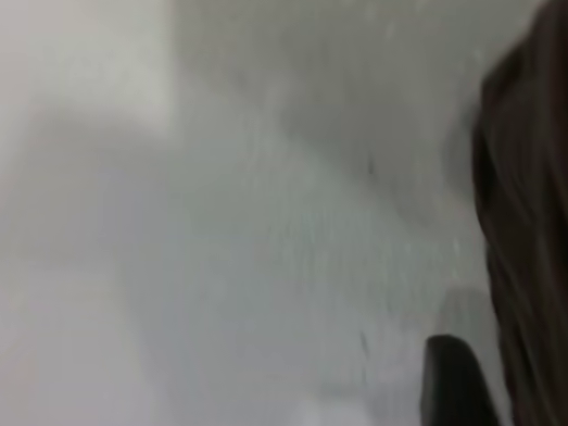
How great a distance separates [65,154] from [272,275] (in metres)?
0.05

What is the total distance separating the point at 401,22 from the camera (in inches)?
5.93

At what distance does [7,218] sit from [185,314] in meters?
0.04

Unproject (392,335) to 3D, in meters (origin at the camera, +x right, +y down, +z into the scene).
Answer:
(0.028, 0.032, 0.170)

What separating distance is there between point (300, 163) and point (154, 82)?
0.120 ft

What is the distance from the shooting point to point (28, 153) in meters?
0.14

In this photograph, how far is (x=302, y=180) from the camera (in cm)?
15.6

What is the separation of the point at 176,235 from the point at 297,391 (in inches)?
2.03

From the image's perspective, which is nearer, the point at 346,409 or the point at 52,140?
the point at 52,140

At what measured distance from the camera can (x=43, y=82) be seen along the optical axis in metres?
0.14

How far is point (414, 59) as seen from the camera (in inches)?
6.03

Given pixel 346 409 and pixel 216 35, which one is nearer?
pixel 216 35

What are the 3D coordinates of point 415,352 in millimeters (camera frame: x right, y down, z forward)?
(34, 37, 172)

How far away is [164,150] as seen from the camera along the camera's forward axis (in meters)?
0.15

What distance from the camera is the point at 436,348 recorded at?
118mm

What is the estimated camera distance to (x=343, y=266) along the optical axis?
0.535ft

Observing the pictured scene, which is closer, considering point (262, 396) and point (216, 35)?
point (216, 35)

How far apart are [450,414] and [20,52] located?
0.11m

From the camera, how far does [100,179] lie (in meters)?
0.15

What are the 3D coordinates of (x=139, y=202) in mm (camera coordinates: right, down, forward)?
(-32, -2, 151)

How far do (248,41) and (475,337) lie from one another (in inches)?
3.74
